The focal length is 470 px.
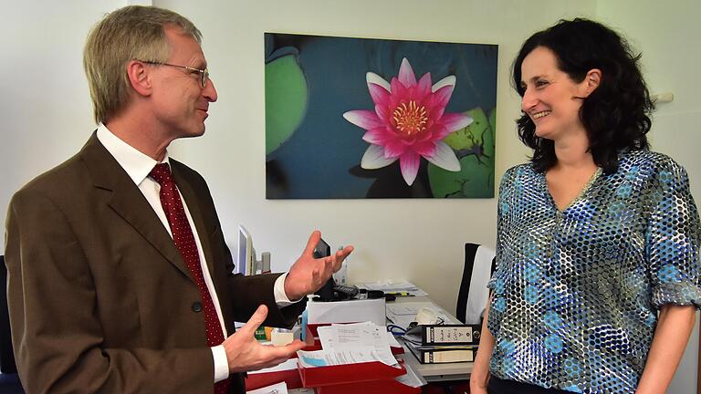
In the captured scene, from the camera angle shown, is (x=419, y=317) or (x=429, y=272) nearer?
(x=419, y=317)

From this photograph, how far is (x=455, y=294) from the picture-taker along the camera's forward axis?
3.29 meters

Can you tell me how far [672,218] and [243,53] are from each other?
246 cm

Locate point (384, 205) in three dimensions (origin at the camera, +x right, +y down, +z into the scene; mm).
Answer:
(227, 57, 3117)

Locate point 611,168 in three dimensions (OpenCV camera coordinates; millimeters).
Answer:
(651, -72, 1175)

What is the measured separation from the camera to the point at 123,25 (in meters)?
1.08

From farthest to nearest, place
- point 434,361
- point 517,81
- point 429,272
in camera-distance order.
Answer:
1. point 429,272
2. point 434,361
3. point 517,81

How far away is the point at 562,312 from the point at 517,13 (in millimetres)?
2635

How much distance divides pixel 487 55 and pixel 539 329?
7.88ft

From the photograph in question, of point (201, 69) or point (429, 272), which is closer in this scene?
point (201, 69)

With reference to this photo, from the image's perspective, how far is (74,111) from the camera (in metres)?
2.69

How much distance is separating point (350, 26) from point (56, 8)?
169 centimetres

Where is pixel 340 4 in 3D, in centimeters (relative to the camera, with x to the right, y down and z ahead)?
(-7, -122, 298)

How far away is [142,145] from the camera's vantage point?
1104mm

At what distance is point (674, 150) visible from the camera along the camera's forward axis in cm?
255

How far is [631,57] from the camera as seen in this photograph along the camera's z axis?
1.27m

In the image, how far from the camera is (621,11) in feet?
9.94

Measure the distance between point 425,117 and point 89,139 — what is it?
7.70 ft

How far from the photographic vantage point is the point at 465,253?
9.58 ft

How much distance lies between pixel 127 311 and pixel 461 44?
2.77 meters

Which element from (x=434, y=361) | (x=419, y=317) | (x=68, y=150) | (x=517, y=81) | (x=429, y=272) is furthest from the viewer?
(x=429, y=272)

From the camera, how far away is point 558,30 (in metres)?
1.29

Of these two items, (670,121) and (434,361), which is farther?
(670,121)
